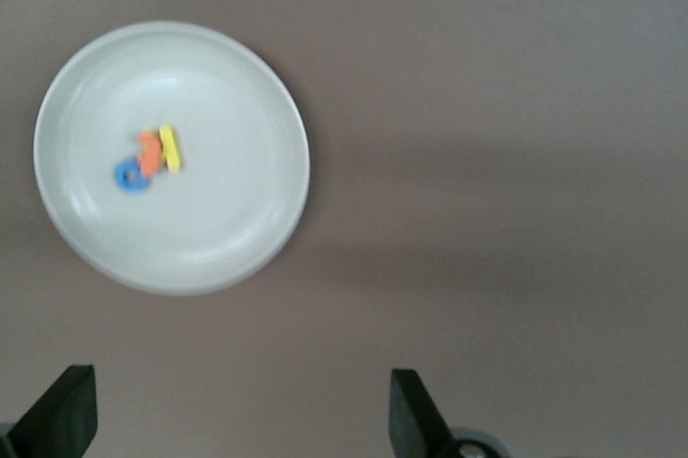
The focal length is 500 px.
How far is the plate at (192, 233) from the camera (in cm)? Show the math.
Physical size ≈ 19.8 cm
Opposite edges: (34, 158), (309, 158)
Apparent size = 309 - 34 = 275 px
Depth = focal length × physical size / apparent size = 500 × 19.8 / 275 = 36.0 cm
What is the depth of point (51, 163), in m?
0.37
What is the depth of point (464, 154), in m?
0.38
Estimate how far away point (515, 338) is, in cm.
43.1
